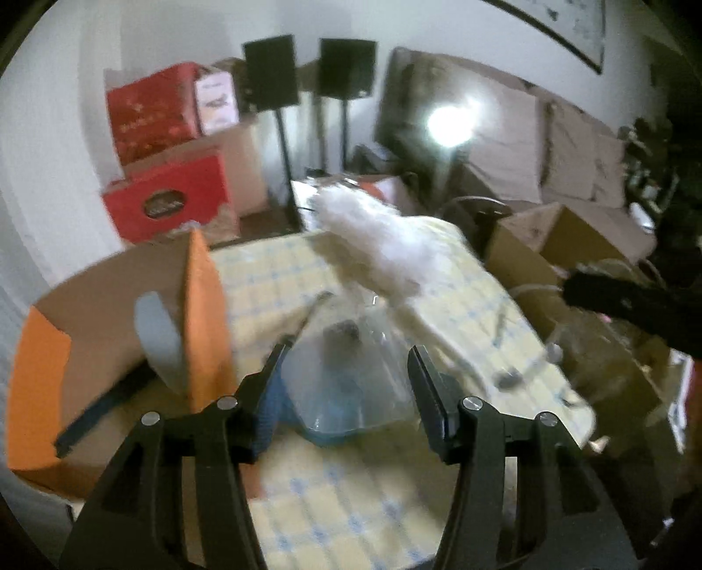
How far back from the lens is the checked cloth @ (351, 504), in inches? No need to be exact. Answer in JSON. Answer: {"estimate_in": 6}
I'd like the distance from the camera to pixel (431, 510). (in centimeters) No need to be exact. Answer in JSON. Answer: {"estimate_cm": 14}
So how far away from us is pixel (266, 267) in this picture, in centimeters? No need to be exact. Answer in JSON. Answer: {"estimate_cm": 31}
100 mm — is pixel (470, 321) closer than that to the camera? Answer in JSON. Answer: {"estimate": false}
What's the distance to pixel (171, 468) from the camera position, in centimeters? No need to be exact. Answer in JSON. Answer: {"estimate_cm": 5}
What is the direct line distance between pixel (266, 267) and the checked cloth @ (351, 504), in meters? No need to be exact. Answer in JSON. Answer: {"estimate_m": 0.26}
